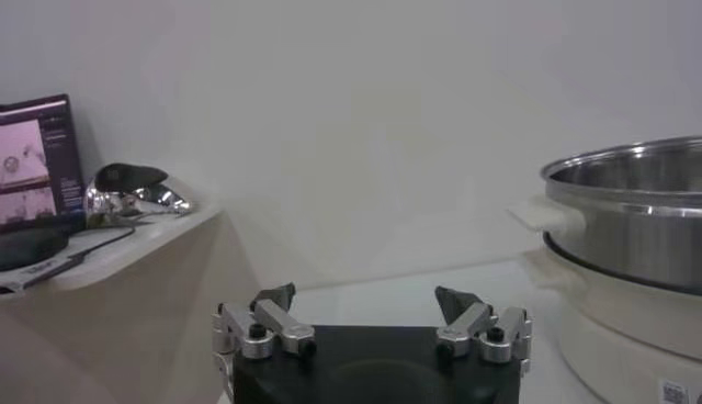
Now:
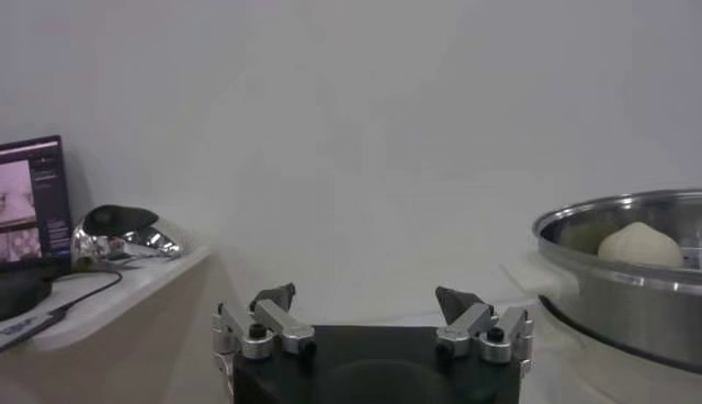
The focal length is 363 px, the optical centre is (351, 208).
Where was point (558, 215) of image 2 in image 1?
[567, 163]
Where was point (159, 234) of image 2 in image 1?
[170, 192]
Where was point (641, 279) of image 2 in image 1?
[648, 208]
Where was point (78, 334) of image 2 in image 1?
[96, 275]
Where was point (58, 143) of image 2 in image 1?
[66, 102]
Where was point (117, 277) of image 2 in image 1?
[131, 229]
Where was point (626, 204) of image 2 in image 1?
[637, 153]
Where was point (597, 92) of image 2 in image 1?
[612, 44]
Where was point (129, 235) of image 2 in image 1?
[140, 192]
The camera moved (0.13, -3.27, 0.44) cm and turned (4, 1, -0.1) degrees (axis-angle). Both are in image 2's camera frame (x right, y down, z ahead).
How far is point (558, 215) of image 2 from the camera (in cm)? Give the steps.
In image 1: (567, 163)
Lens distortion: small
Corrected for the turn = (567, 163) rotated by (-4, -1, 0.1) degrees = (557, 189)
Shift in y = 189 - 215 = -26 px
Pixels from centre = 189 - 208 = -19 px
Depth = (focal length * move down - pixels from centre * move ahead) / shift = (363 * (-3.27) - (-19) * 0.44) / (-26) = (-1187.01 - (-8.36)) / (-26) = -1178.65 / (-26) = 45.3 cm
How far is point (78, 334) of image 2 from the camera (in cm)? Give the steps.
In image 1: (96, 275)
Lens distortion: small
Corrected for the turn = (96, 275) rotated by (-4, -1, 0.1) degrees = (82, 302)
Shift in y = 302 - 334 = -32 px
Pixels from centre = 302 - 208 = 94 px
Depth = (focal length * move down - pixels from centre * move ahead) / shift = (363 * (-3.27) - 94 * 0.44) / (-32) = (-1187.01 - 41.36) / (-32) = -1228.37 / (-32) = 38.4 cm
